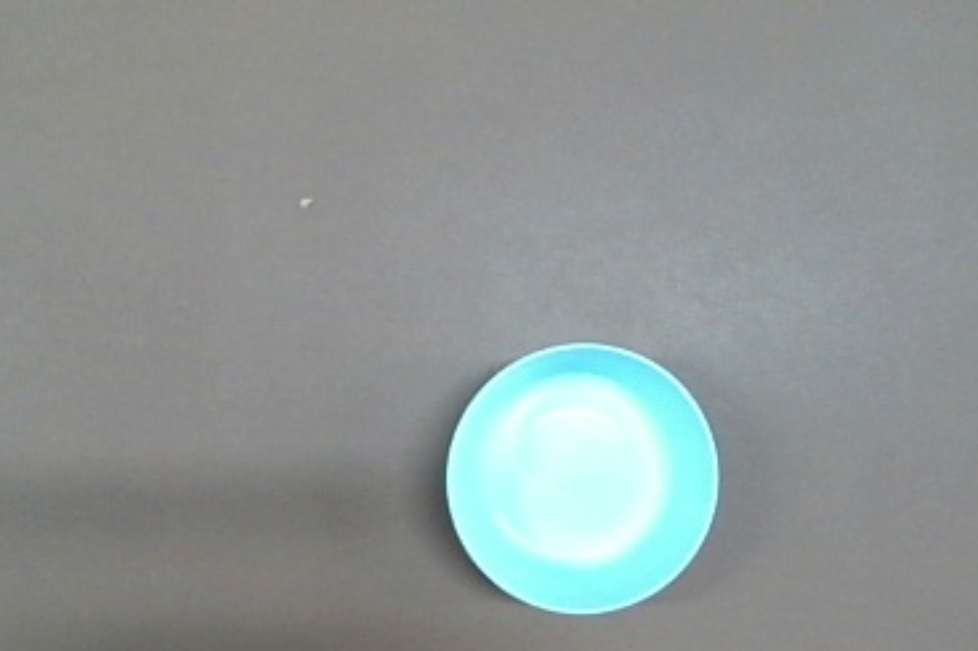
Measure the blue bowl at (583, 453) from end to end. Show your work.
Physical span: about 12.1 cm
Endpoints: (447, 478), (716, 478)
Apparent span = 716 - 447 = 269 px
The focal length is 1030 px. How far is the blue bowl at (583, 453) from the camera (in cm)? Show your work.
Depth = focal length * physical span / apparent span = 1030 * 12.1 / 269 = 46.3 cm
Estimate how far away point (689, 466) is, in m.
0.469
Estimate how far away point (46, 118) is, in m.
0.473
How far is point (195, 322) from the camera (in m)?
0.482
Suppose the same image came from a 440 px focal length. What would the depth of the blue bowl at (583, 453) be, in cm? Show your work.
Depth = focal length * physical span / apparent span = 440 * 12.1 / 269 = 19.8 cm
